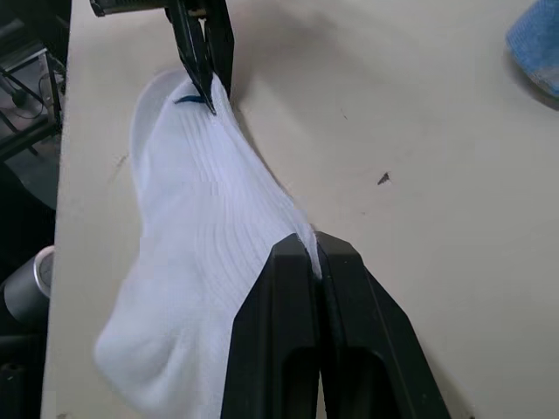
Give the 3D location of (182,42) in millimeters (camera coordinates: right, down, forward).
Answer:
(-52, -91, 185)

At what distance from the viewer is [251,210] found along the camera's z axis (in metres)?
0.136

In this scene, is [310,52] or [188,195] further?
[310,52]

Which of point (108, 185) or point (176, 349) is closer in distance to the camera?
point (176, 349)

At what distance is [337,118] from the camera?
17.8 cm

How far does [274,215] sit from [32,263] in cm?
30.9

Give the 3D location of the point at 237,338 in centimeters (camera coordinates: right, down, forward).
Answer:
(-0.8, 2.4, 6.3)

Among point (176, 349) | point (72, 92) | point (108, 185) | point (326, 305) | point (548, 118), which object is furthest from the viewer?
point (72, 92)

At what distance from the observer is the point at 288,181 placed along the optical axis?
0.533 ft

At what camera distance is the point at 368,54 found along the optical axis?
203 millimetres

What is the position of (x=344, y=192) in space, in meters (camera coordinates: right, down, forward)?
(0.029, -0.007, 0.152)

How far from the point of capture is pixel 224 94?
0.615 feet

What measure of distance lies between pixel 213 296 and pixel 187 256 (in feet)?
0.083

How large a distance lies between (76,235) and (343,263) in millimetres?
164

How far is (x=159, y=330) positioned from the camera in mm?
109

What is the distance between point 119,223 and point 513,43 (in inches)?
8.65

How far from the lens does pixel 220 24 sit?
0.192 meters

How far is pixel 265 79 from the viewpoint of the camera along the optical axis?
0.210 m

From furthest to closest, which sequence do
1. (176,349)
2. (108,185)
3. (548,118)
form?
(108,185) → (548,118) → (176,349)

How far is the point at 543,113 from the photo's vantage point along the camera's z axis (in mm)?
155

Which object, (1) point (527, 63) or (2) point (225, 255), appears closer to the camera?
(2) point (225, 255)

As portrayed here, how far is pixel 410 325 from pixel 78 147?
0.774ft

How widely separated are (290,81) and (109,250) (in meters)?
0.137
